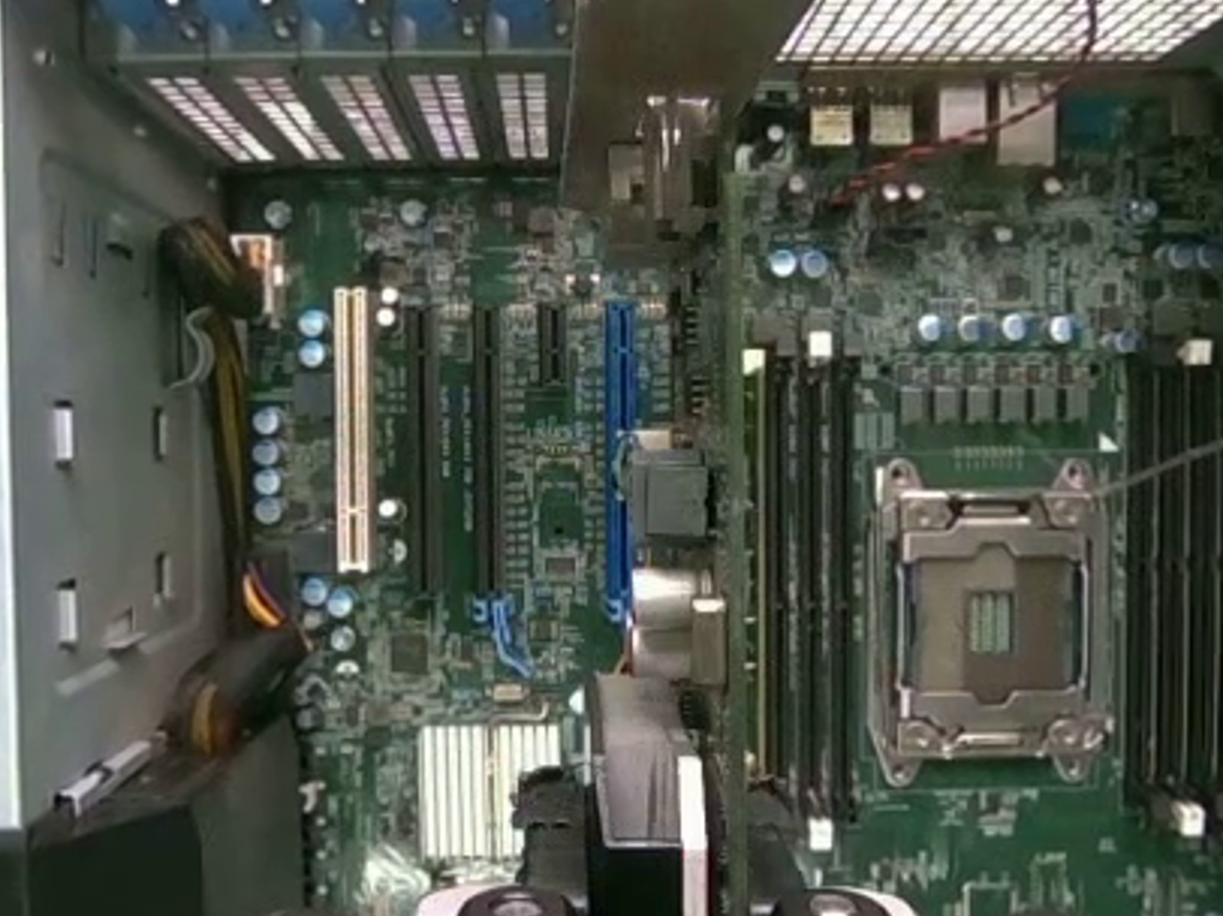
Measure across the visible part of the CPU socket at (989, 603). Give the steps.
Real span ~ 8.4 cm
Edges: (989, 492), (989, 757)
Span in pixels = 757 - 492 = 265 px
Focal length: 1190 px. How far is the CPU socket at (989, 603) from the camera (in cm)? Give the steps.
Depth = focal length * real span / span in pixels = 1190 * 8.4 / 265 = 37.7 cm
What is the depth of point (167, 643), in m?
0.32
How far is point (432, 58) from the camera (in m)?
0.26
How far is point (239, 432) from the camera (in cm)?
35.9
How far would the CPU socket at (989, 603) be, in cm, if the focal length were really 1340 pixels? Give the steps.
Depth = focal length * real span / span in pixels = 1340 * 8.4 / 265 = 42.5 cm
